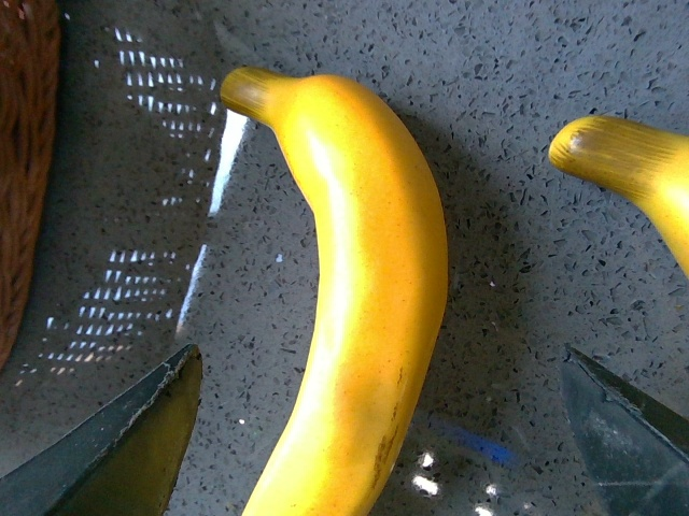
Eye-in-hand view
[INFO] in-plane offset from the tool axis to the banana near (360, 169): Left by 0.4 centimeters, up by 3.5 centimeters.
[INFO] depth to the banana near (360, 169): 11.2 centimeters.
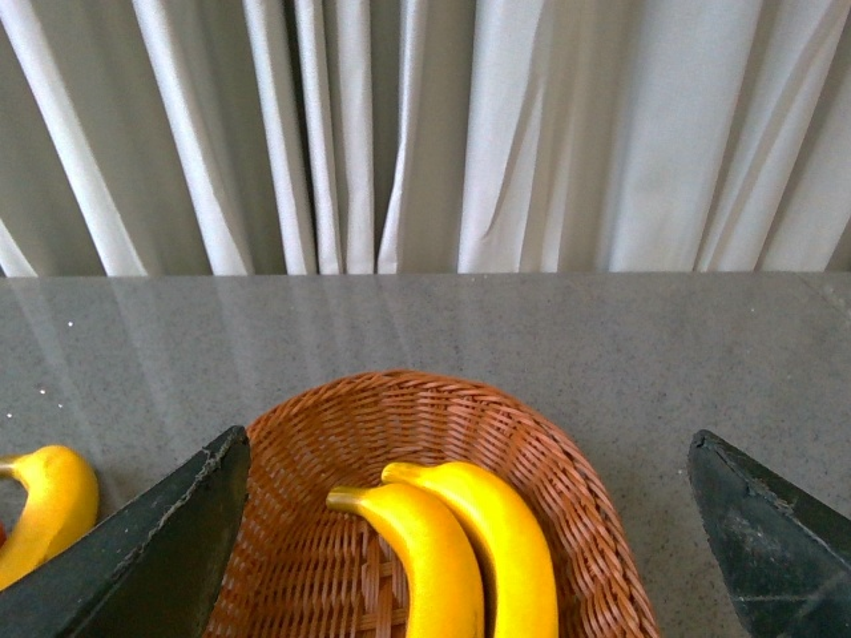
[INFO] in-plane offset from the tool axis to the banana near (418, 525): Left by 1.2 centimeters, down by 16.8 centimeters.
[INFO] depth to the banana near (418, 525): 28.6 centimeters.
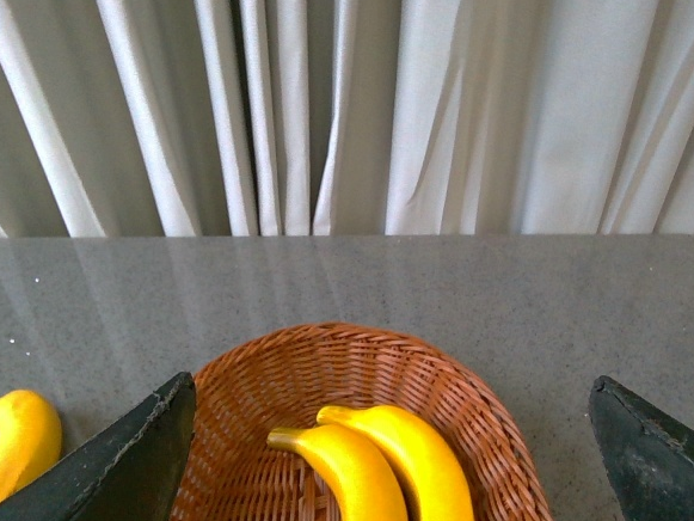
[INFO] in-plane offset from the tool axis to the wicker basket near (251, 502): Left by 7.5 centimeters, down by 20.7 centimeters.
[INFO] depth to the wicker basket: 30.6 centimeters.
